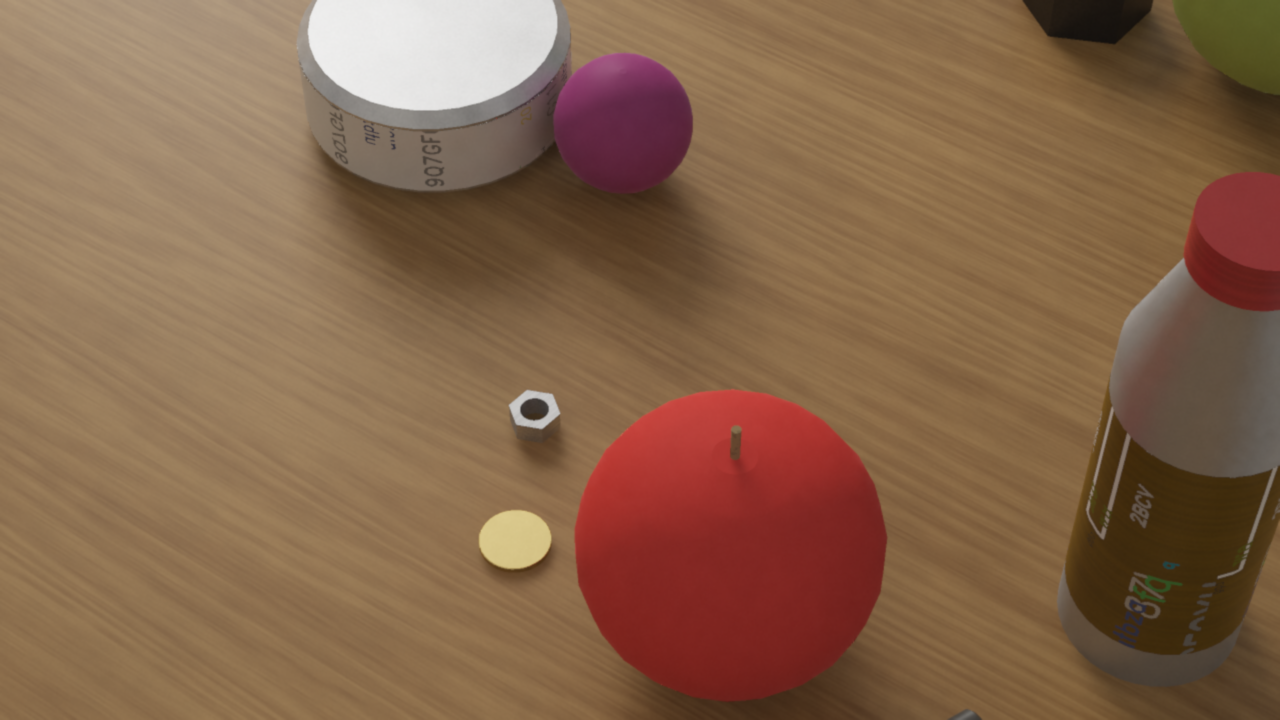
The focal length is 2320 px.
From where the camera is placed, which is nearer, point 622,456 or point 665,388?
point 622,456

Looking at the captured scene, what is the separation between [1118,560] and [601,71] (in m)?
0.224

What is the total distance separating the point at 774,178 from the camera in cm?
72.5

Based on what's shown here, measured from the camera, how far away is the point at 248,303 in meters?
0.690

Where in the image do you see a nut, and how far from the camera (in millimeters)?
[531,406], 660 millimeters

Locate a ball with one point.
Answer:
[623,123]

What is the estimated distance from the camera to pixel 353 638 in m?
0.613

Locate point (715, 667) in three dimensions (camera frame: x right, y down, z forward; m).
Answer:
(0.018, 0.074, 0.560)

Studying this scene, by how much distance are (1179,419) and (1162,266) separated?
18.2cm

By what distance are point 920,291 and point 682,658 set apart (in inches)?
7.02

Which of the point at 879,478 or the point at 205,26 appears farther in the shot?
the point at 205,26

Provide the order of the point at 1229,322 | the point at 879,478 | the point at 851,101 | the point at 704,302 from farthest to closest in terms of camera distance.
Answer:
1. the point at 851,101
2. the point at 704,302
3. the point at 879,478
4. the point at 1229,322

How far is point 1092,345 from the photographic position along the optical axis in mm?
680

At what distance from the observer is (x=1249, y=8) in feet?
2.311

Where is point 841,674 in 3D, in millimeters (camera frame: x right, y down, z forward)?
(53, 82, 606)

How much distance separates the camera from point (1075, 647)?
61.1 cm

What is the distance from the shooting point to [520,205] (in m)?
0.717

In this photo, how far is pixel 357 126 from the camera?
70.1 cm

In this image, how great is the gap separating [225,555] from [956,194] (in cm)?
25.2
